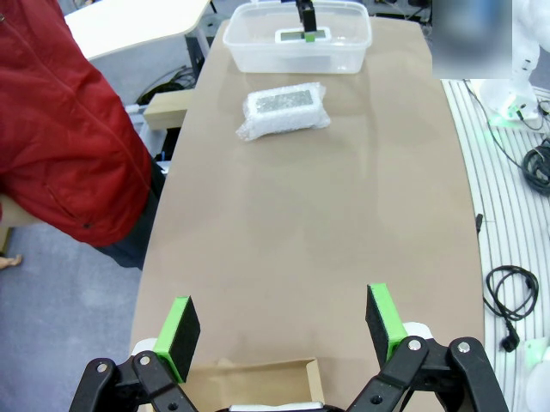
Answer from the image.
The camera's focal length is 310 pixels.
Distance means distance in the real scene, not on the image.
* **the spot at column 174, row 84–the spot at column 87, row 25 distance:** 94.8 centimetres
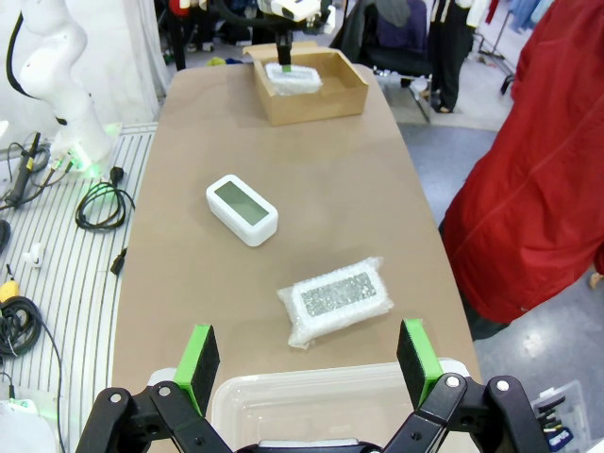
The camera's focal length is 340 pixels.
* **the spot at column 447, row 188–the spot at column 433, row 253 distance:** 151.4 centimetres
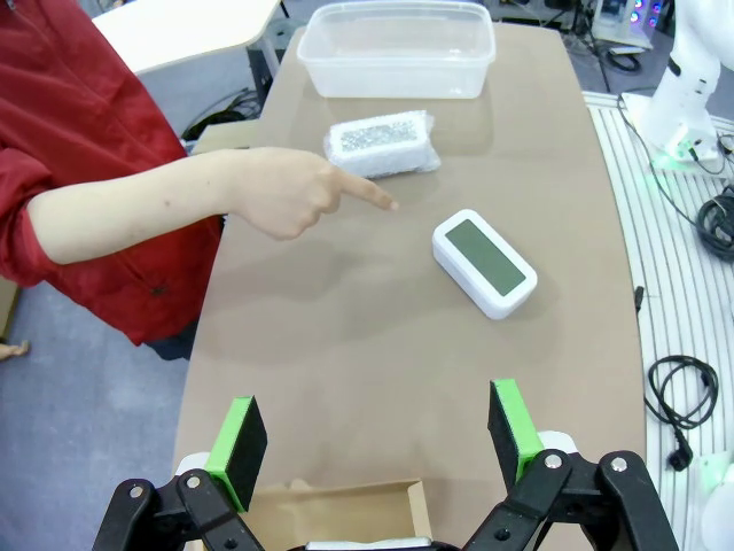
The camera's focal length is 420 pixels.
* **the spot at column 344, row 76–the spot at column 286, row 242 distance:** 30.1 centimetres
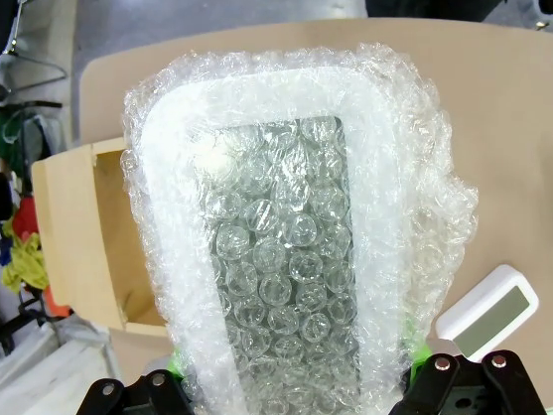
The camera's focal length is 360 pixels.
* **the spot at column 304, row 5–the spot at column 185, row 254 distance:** 137.3 centimetres
